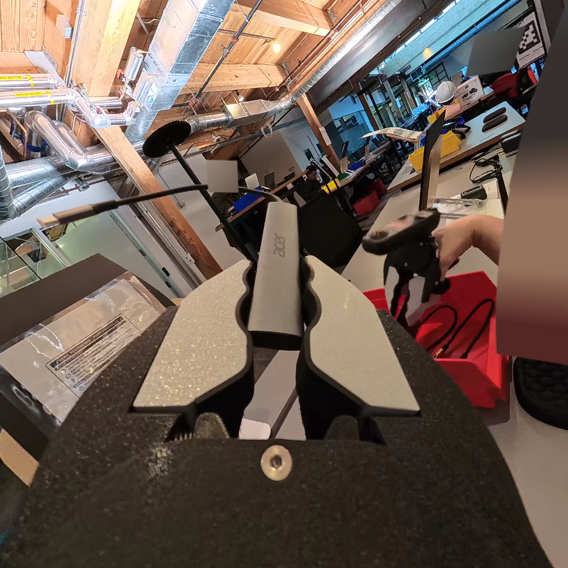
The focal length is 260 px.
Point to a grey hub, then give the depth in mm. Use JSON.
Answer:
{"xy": [277, 291], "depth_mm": 108}

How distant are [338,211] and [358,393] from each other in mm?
1809

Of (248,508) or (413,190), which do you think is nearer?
(248,508)

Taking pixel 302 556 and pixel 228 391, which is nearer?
pixel 302 556

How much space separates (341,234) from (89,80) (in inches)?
108.55

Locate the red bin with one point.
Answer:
(468, 389)

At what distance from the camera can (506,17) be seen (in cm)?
445.5

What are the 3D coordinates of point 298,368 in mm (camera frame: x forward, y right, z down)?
(88, 5, 28)

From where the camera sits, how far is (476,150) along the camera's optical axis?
1.517 metres

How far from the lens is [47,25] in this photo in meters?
2.243

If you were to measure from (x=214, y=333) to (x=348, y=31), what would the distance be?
662.5cm

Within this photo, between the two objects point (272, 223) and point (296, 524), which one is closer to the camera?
point (296, 524)

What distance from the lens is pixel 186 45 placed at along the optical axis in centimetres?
223.3

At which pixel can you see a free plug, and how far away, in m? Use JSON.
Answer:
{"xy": [66, 217], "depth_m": 2.195}

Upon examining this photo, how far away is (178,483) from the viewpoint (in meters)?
0.047

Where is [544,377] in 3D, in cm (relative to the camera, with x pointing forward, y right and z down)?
(34.9, 34.0, 12.1)

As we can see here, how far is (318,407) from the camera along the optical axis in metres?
0.073

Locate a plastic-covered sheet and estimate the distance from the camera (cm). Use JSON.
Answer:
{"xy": [70, 348], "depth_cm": 41.8}

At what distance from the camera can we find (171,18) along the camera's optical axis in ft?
7.001

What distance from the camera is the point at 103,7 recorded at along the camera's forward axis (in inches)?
74.72

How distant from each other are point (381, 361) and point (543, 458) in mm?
385
